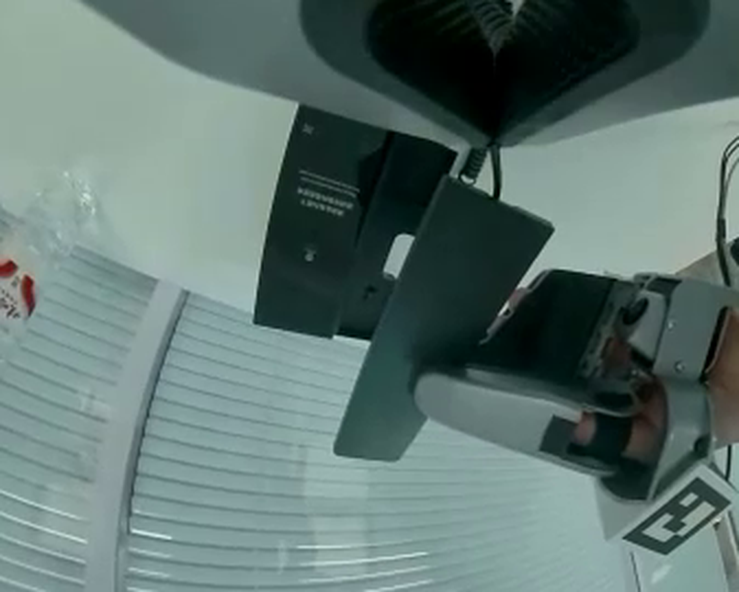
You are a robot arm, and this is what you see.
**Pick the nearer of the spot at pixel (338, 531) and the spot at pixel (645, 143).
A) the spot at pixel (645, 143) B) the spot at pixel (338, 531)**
A

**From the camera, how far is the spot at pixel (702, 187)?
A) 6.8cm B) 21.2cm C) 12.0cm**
B

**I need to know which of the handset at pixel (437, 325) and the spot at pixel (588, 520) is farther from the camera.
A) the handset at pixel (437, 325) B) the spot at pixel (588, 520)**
B

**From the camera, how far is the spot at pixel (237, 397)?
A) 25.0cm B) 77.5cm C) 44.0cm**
C

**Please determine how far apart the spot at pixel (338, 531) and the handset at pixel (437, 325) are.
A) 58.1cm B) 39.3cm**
B

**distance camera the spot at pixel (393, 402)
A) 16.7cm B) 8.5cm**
A

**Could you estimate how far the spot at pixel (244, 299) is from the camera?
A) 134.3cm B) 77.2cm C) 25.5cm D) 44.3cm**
D

